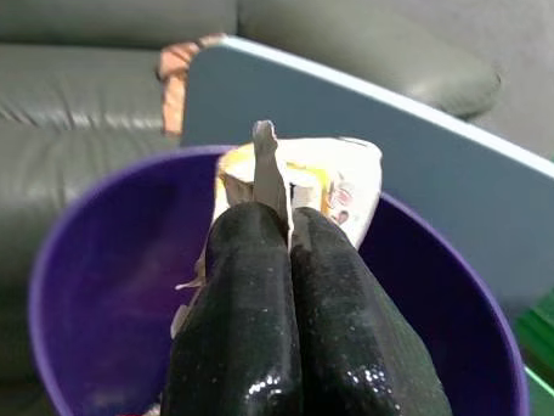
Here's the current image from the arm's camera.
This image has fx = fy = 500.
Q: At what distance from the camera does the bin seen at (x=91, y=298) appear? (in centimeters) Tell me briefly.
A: Roughly 33.5 cm from the viewpoint.
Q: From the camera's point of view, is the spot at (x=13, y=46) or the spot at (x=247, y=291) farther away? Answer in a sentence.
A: I think the spot at (x=13, y=46).
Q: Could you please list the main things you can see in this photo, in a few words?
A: Black gripper fingers, crumpled whitish item, purple bin, grey panel, leather sofa.
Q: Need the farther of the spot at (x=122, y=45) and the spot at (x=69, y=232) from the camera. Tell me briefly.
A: Probably the spot at (x=122, y=45).
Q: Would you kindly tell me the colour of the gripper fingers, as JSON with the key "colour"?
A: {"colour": "black"}
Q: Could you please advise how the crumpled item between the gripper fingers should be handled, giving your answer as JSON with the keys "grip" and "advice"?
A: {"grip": "gentle but secure", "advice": "Hold it steadily so it does not tear or slip, and open the fingers slowly to release it."}
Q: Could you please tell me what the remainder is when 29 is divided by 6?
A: The remainder is 5 when 29 is divided by 6.
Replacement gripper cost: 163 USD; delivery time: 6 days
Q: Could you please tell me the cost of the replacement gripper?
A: The replacement gripper costs 163 USD.
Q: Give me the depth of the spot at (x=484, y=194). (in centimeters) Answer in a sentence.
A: Its depth is about 41.6 cm.
